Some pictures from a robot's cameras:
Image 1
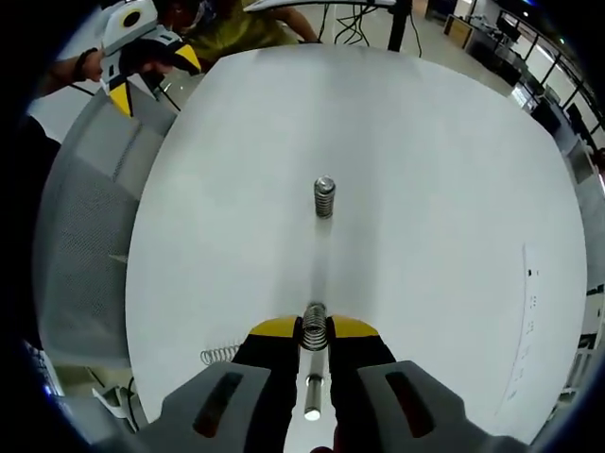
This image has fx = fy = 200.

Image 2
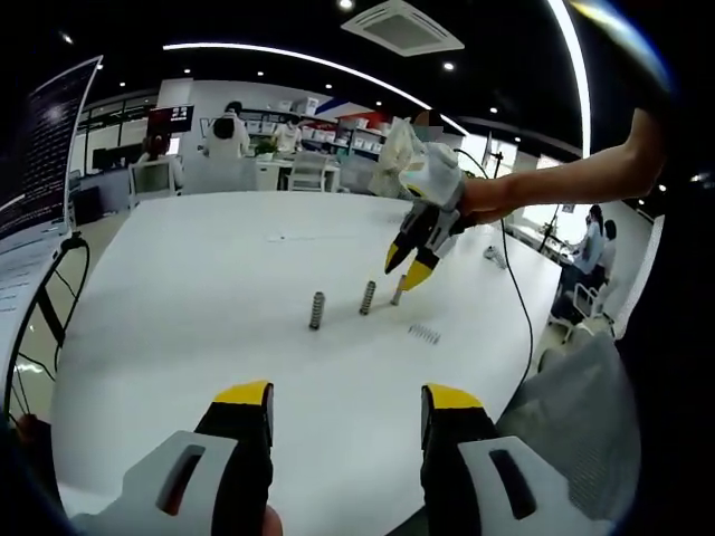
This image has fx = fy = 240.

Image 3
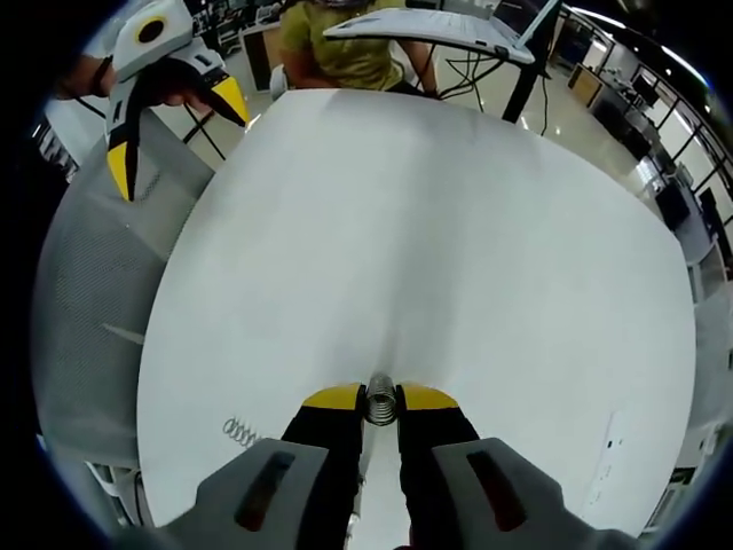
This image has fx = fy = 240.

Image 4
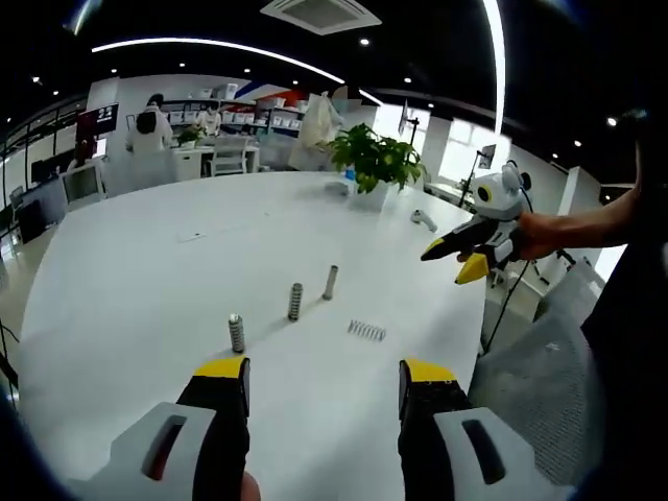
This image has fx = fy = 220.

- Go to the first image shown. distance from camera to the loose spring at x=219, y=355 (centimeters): 15.8
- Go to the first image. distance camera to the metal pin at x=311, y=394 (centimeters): 14.5
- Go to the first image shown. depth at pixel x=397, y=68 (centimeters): 26.8
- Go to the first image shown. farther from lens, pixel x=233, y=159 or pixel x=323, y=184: pixel x=233, y=159
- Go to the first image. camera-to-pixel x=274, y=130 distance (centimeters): 22.5
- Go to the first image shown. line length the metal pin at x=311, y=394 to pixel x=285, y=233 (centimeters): 16.3
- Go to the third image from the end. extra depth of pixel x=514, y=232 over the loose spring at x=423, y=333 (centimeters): 247.8
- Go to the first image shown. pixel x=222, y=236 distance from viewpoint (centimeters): 19.1
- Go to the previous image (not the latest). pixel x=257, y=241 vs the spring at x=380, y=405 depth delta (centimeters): 11.5
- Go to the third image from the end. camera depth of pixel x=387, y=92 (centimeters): 448.3
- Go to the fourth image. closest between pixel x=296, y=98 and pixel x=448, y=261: pixel x=448, y=261
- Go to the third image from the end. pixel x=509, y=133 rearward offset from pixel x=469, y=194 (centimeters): 356.2
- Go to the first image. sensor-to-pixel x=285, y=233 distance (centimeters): 18.9
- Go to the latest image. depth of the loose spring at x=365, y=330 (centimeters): 30.5
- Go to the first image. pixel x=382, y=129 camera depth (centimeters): 21.9
